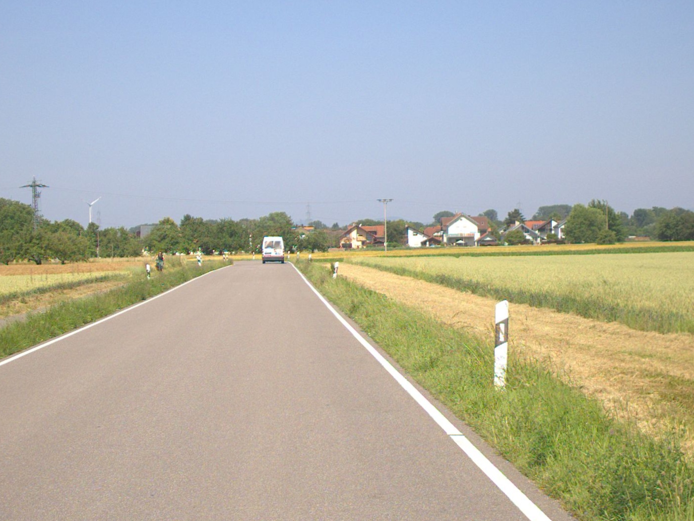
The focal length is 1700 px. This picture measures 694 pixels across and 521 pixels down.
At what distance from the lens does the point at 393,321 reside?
3195 centimetres

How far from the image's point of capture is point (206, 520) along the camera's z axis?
961 centimetres

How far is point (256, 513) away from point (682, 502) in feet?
8.27

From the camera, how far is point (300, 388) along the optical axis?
60.8ft

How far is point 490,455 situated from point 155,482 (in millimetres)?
2866

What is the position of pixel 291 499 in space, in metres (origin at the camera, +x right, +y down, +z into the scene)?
(-0.34, 1.45, 10.38)

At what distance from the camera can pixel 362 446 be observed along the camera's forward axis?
13299 millimetres

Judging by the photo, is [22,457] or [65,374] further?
[65,374]

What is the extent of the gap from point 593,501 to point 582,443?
4.52ft

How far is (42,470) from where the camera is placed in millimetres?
12092

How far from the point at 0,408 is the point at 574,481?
8.14 m

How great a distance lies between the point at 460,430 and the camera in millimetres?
14399

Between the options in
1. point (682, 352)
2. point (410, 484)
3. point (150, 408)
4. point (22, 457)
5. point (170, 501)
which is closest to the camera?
point (170, 501)

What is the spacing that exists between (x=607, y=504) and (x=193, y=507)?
239 centimetres

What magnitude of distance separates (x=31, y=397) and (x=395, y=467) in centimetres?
748

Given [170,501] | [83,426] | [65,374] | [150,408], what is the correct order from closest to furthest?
[170,501] → [83,426] → [150,408] → [65,374]

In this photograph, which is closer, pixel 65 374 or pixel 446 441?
pixel 446 441

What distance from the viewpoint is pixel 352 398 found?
17481 millimetres

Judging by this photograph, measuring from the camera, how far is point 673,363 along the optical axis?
2874cm

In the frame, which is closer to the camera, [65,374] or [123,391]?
[123,391]

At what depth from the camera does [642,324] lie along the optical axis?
40649mm

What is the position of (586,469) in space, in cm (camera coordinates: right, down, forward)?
(149, 130, 1065)

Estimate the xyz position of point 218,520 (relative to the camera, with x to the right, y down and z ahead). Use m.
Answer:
(-0.73, 1.46, 9.62)
